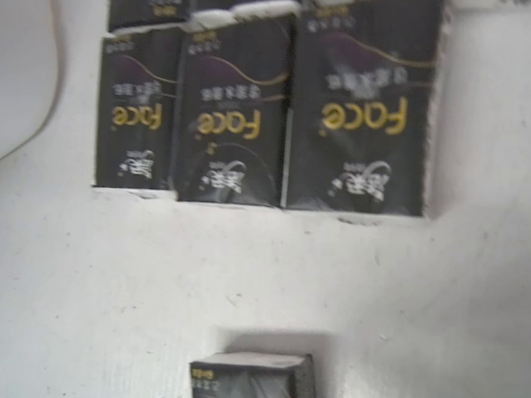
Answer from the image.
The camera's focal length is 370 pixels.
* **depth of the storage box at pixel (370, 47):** 11 centimeters
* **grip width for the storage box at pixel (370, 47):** 4 centimeters
